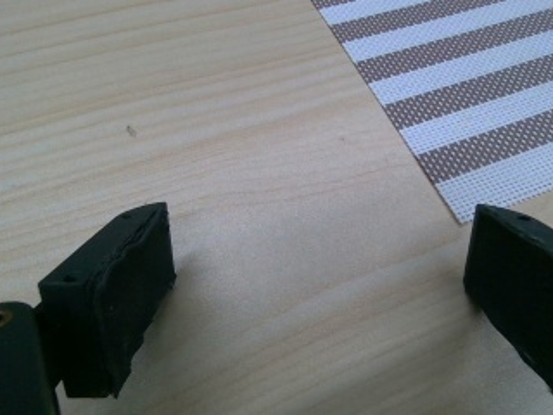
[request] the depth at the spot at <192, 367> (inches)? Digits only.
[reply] 3.7
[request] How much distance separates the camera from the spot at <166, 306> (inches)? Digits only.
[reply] 4.0
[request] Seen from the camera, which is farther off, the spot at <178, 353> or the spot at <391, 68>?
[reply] spot at <391, 68>
